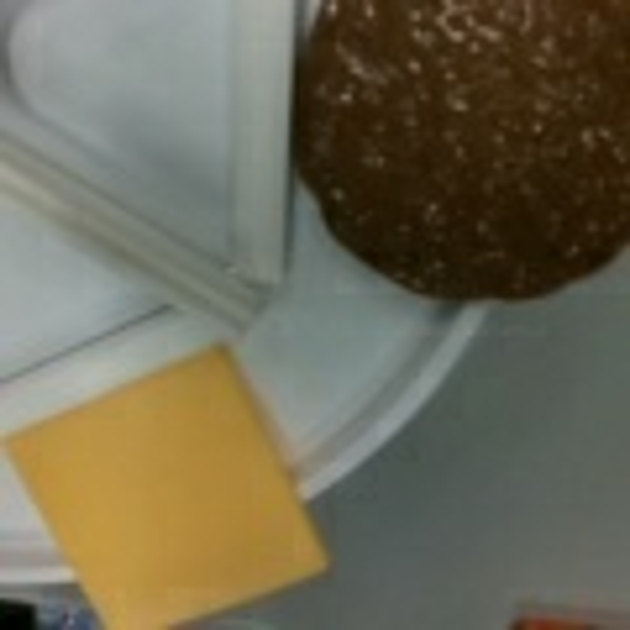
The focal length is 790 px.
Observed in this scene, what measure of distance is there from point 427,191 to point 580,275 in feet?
0.113

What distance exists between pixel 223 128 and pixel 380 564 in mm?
194

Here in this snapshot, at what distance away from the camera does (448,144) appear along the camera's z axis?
15.4cm

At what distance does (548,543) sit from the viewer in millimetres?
298

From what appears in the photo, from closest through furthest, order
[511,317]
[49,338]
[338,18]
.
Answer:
[338,18] < [49,338] < [511,317]

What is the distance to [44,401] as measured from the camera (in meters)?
0.187

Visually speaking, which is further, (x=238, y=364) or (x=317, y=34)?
(x=238, y=364)

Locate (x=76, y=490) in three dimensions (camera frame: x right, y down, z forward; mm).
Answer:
(-66, 38, 199)

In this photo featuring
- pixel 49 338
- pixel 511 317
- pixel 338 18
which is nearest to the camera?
pixel 338 18

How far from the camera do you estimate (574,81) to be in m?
0.143

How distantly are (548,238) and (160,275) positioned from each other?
77 mm

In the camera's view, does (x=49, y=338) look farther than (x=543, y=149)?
Yes

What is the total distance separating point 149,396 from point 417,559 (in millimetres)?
152

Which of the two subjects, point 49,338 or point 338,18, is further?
point 49,338

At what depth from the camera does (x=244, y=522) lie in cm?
19.6

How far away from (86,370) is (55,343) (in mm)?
12

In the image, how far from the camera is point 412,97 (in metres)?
0.151

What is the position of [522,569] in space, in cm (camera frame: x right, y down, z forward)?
(6.9, 8.7, 30.5)

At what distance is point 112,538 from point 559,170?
138 millimetres

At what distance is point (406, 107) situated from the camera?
153mm

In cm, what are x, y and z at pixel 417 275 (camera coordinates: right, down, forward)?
(1.6, -1.4, 16.6)

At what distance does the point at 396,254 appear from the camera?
0.543ft

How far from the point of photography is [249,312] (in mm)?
162
